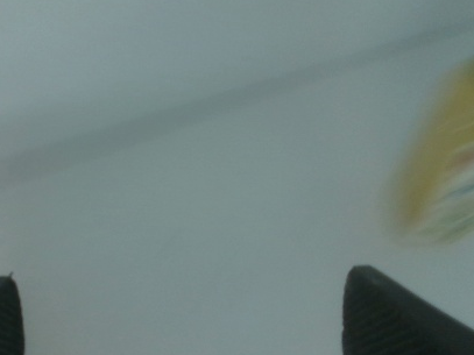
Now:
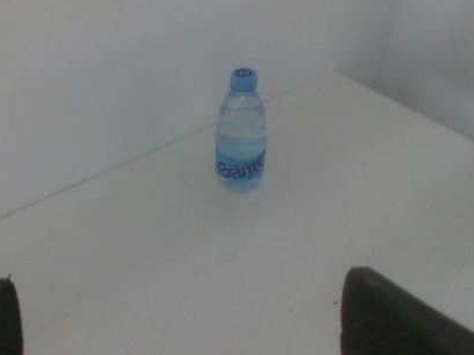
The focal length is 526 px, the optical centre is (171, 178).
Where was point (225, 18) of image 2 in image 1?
out of view
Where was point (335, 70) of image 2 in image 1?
out of view
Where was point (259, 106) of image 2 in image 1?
out of view
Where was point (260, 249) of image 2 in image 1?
out of view
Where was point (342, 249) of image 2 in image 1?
out of view
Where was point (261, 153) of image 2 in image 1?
out of view
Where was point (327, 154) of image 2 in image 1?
out of view
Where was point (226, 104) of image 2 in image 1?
out of view
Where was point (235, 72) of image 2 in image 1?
out of view
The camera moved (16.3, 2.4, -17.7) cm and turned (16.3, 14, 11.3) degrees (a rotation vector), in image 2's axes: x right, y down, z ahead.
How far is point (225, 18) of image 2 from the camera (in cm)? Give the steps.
Match in image 1: out of view, so can't triangulate
Estimated depth ≈ 72.0 cm
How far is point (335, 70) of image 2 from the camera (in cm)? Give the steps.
Match in image 1: out of view, so can't triangulate
Estimated depth ≈ 93.5 cm
